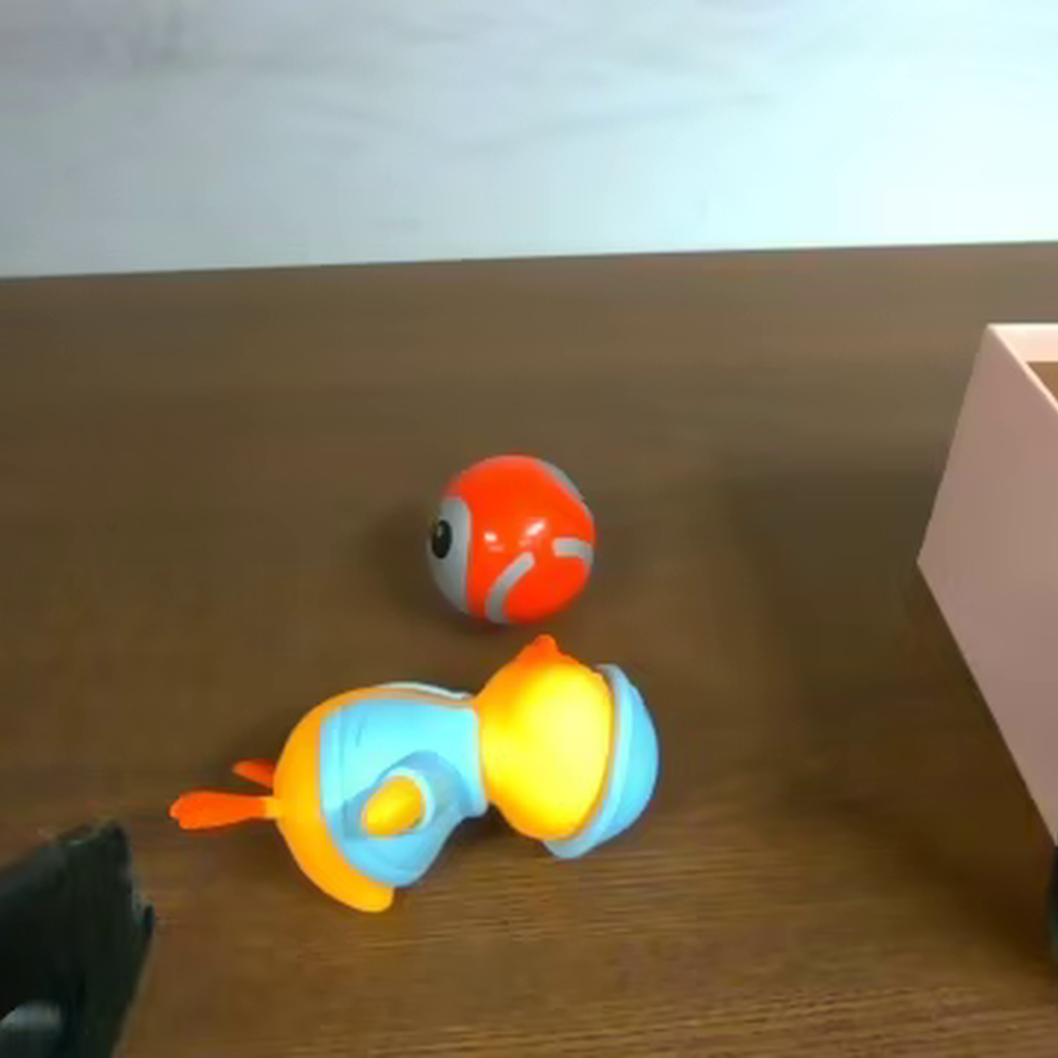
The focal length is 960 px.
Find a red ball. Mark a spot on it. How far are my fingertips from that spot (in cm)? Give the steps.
Where the fingertips would meet: pixel (598, 869), depth ≈ 9.5 cm
Red ball: pixel (515, 542), depth ≈ 31.0 cm
Forward = object depth − fingertip depth = 31.0 − 9.5 = 21.5 cm
Right of the fingertips ≈ -2.9 cm
Down from the fingertips ≈ -3.0 cm
Total distance = √(forward² + right² + down²) = √(21.5² + (-2.9)² + (-3.0)²) = 21.9 cm
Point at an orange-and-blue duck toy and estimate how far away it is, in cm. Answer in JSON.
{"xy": [448, 780], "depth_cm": 24.0}
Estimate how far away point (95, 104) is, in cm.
53.8
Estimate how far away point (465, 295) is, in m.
0.566
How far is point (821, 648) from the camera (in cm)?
33.7
